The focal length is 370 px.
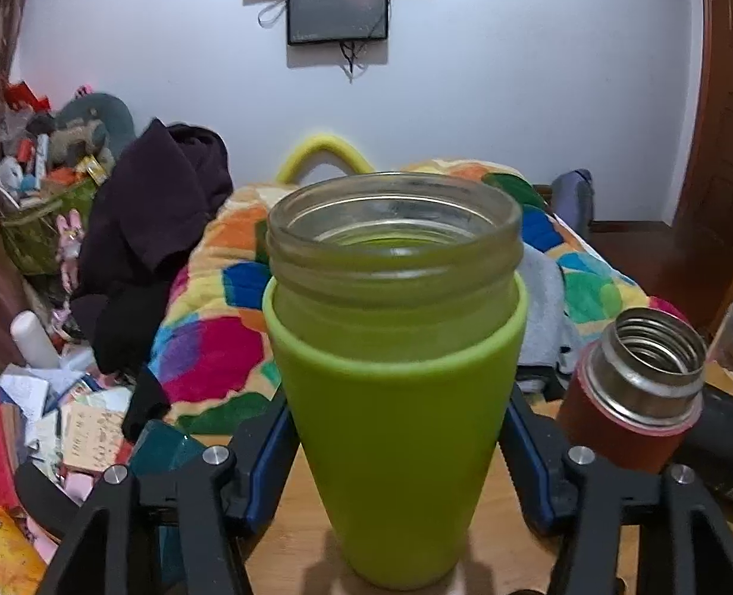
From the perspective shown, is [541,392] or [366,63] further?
[366,63]

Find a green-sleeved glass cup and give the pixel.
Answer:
(393, 406)

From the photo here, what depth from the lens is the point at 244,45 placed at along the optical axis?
1200 mm

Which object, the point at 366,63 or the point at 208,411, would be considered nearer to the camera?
the point at 208,411

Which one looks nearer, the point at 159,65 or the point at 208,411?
the point at 208,411

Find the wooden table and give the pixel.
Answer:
(629, 554)

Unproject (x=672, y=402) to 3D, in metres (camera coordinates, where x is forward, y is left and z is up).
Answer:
(0.091, -0.106, -0.038)

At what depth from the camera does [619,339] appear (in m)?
0.107

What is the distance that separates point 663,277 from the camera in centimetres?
146.8

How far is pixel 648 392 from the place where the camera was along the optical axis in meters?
0.094

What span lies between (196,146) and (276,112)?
2.528 feet

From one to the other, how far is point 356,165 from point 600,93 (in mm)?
1325

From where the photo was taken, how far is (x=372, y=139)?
1505mm

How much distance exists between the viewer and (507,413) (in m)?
0.092

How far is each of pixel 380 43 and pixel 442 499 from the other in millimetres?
1610

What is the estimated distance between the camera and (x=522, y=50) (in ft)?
4.171

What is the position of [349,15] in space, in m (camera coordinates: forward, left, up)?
(1.123, 0.096, 1.104)

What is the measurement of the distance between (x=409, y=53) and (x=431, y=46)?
0.099 metres

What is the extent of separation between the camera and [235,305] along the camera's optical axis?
52.2 centimetres
